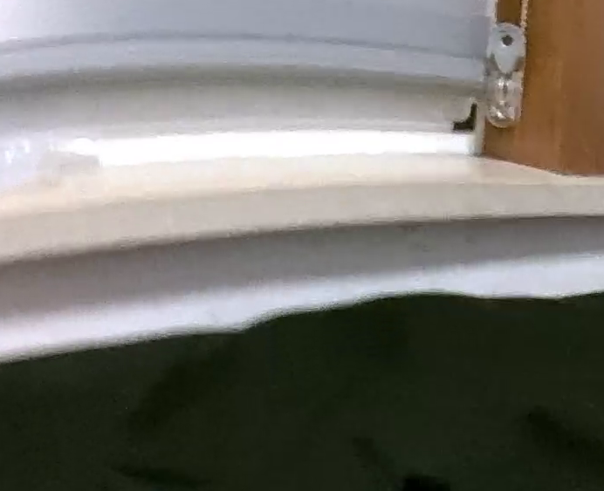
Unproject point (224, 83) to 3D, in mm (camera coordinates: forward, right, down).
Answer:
(474, -58, -121)

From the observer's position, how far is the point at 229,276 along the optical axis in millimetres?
429

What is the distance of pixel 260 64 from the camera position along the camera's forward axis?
0.461 metres

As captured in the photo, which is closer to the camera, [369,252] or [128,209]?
[128,209]

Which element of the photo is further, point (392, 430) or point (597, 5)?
point (597, 5)

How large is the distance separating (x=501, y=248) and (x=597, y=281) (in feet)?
0.425

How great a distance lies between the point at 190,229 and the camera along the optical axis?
0.367 m

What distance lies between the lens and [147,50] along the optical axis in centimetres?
43.1

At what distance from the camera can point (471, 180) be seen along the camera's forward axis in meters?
0.443

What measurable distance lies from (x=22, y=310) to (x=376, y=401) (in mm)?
222

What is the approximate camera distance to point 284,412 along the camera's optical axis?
305 mm

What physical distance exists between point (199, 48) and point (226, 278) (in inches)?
6.46

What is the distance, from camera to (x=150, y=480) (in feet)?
0.812

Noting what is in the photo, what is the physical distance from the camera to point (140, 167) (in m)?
0.445

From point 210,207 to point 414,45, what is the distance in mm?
245

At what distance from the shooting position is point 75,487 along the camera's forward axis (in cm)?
23.9

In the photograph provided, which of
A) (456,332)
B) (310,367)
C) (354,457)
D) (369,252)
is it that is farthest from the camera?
(369,252)

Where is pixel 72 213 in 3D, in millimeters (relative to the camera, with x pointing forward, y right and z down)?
(338, -123, -21)

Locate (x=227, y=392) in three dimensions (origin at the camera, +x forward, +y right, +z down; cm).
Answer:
(32.5, -3.8, 7.4)

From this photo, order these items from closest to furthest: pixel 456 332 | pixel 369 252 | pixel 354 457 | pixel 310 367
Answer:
pixel 354 457
pixel 310 367
pixel 456 332
pixel 369 252

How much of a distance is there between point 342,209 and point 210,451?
7.18 inches

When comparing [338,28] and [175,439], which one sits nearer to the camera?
[175,439]

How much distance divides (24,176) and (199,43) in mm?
152
